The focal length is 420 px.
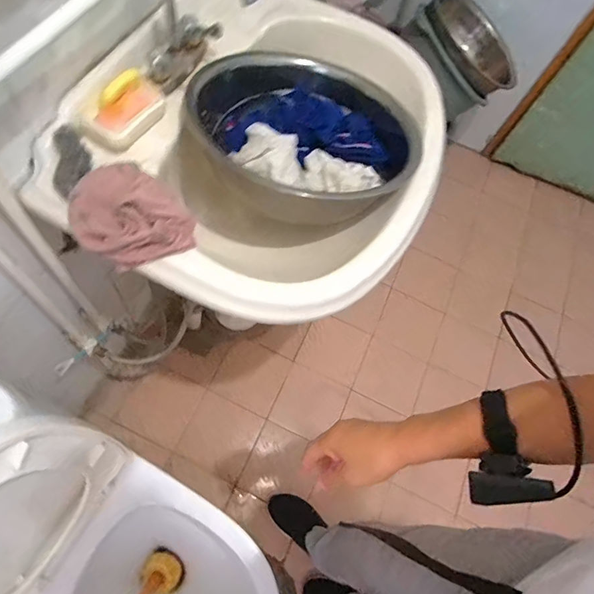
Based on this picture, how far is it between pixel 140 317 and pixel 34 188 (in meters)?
0.673

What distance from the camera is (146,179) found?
54.7 centimetres

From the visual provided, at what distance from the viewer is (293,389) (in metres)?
1.369

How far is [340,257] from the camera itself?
800mm

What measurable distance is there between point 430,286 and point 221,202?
40.49 inches

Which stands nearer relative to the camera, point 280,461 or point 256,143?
point 256,143

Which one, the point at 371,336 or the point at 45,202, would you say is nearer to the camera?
the point at 45,202

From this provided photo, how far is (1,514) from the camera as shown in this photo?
24.79 inches

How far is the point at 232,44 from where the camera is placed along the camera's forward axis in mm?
851

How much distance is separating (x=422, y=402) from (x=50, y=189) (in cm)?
122.1

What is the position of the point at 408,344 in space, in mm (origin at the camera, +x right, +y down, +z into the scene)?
(387, 165, 1469)

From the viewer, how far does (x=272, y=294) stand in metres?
0.567

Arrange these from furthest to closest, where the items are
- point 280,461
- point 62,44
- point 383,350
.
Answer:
1. point 383,350
2. point 280,461
3. point 62,44

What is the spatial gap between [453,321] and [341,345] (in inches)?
15.74

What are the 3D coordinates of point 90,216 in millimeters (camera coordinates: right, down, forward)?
(-266, -103, 523)

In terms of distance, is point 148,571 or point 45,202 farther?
point 148,571

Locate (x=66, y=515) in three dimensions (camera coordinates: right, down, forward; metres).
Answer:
(-0.376, 0.356, 0.659)

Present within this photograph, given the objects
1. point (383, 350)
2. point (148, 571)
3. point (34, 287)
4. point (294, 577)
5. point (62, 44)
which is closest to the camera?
point (62, 44)

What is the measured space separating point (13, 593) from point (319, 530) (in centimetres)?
73.2

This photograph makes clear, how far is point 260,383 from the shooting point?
1.358 metres

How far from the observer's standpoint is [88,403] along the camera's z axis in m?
1.179

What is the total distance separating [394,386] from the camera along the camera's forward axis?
55.03 inches

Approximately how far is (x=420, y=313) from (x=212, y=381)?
757mm
